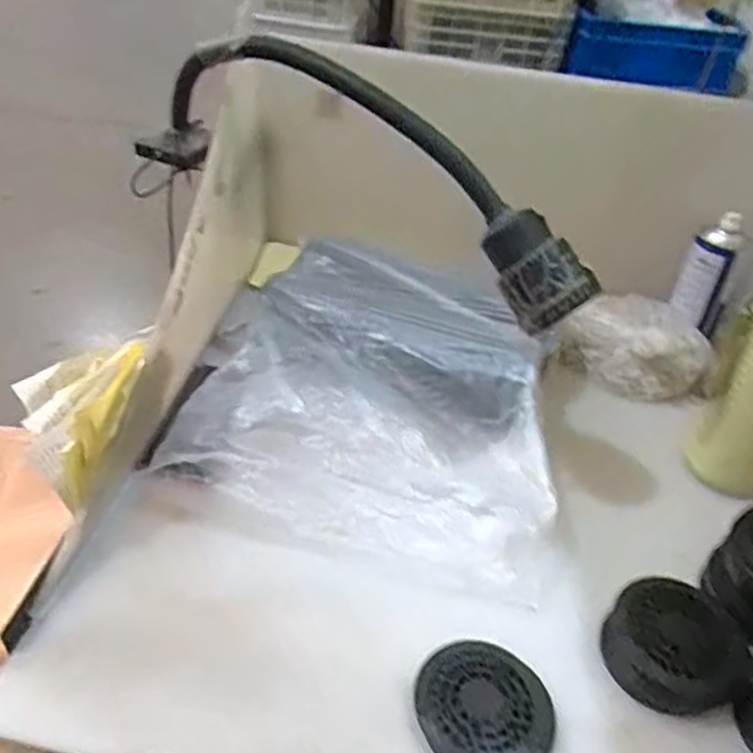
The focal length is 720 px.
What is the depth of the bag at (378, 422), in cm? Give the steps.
Opposite edges: (181, 406), (556, 507)
Real size: about 39.9 cm
Size in pixels = sqrt((556 - 181)^2 + (507 - 406)^2) = 388 px
Distance from the camera = focal length * real size / size in pixels = 720 * 39.9 / 388 = 74.0 cm
